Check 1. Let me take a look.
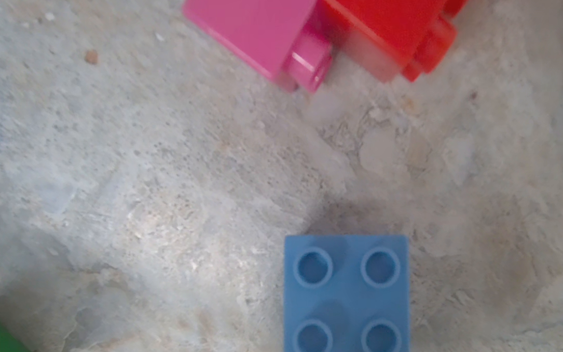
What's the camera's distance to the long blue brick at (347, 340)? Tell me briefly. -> About 3.4 inches.
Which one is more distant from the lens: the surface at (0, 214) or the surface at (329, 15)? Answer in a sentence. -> The surface at (0, 214) is more distant.
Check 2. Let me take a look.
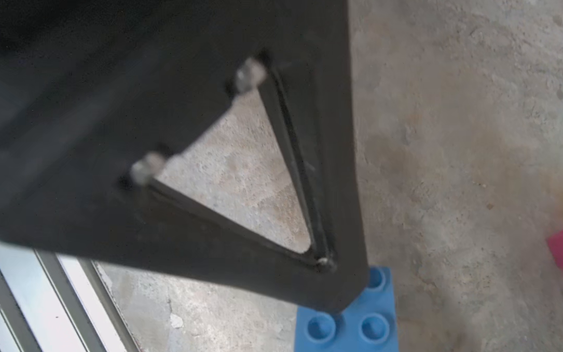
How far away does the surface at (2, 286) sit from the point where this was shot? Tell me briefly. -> 8.8 inches from the camera.
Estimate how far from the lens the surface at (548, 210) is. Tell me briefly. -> Somewhere near 7.3 inches.
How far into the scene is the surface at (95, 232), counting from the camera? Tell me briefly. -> Looks like 2.3 inches.
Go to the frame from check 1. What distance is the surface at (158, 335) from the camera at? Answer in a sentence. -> It's roughly 4.7 inches from the lens.
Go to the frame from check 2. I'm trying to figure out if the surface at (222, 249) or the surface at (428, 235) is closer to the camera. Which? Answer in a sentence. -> It looks like the surface at (222, 249) is nearer.
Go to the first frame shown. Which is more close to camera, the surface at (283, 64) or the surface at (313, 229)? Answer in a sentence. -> The surface at (283, 64) is nearer the lens.
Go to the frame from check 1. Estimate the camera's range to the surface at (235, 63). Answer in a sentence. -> The camera is 4.1 inches from the surface at (235, 63).
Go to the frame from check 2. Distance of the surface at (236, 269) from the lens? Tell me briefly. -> 2.9 inches from the camera.
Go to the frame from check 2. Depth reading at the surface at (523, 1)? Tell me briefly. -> Roughly 8.8 inches.
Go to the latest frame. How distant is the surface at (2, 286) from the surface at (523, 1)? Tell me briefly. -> approx 14.0 inches
